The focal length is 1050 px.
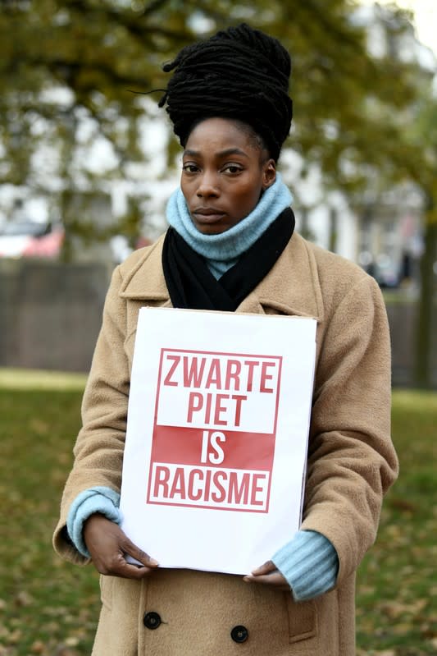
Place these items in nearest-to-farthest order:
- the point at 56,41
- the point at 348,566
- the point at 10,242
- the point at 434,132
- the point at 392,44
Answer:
the point at 348,566, the point at 56,41, the point at 392,44, the point at 434,132, the point at 10,242

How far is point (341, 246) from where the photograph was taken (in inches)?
1519

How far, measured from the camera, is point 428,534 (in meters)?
8.06

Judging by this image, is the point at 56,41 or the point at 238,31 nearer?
the point at 238,31

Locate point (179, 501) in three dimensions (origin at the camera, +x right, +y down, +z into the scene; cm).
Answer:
(-9, 38, 234)

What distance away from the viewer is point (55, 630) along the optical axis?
5777 mm

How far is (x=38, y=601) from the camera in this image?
249 inches

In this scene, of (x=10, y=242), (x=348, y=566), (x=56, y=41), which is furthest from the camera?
(x=10, y=242)

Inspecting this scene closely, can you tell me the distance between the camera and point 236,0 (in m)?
12.4

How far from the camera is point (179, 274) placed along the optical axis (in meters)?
2.47

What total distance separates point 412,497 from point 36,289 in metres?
13.9

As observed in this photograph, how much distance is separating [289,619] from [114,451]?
55 cm

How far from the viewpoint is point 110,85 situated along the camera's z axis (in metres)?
12.7

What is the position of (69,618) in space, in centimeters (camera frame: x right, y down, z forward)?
(-85, 165, 599)

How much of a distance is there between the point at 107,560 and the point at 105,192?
1254cm

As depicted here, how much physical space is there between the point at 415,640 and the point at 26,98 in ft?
30.4

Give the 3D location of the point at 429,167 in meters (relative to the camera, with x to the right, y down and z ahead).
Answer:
(2.64, -2.00, 13.20)

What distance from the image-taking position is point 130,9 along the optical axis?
12641 millimetres

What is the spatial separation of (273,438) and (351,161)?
436 inches

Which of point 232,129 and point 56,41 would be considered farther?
point 56,41

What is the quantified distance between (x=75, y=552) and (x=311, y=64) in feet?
34.0

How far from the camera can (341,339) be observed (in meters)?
2.41

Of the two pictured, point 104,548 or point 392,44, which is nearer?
point 104,548
